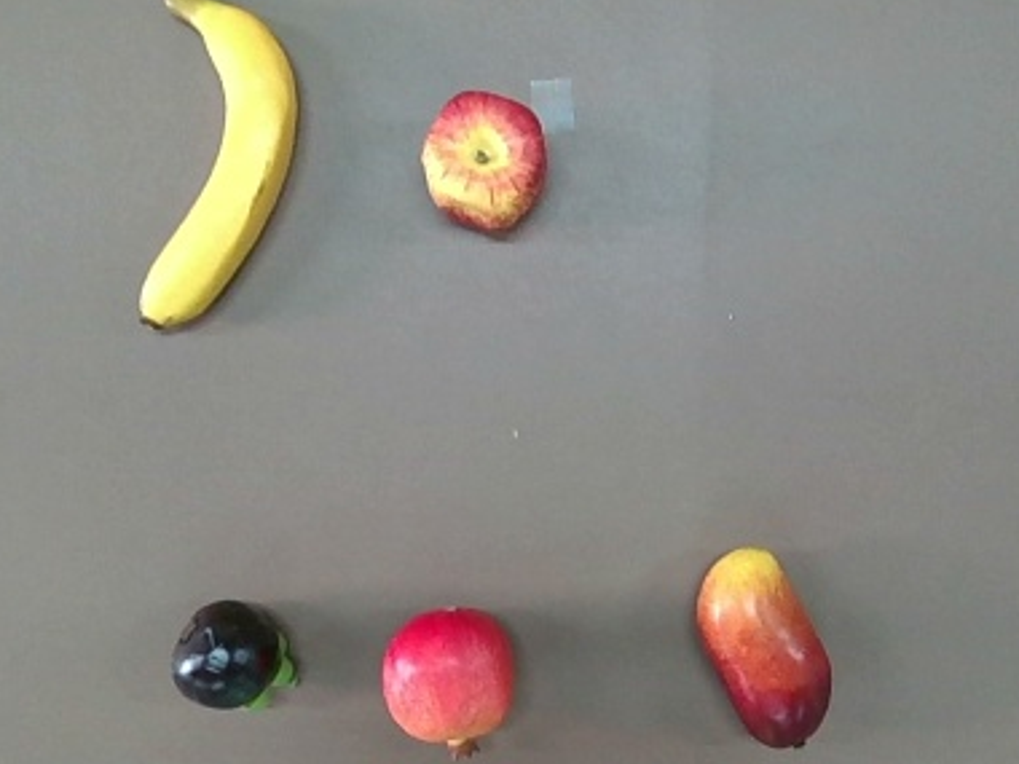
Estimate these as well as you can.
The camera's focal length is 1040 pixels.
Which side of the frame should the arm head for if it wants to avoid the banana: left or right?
right

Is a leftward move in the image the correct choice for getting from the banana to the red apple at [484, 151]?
no

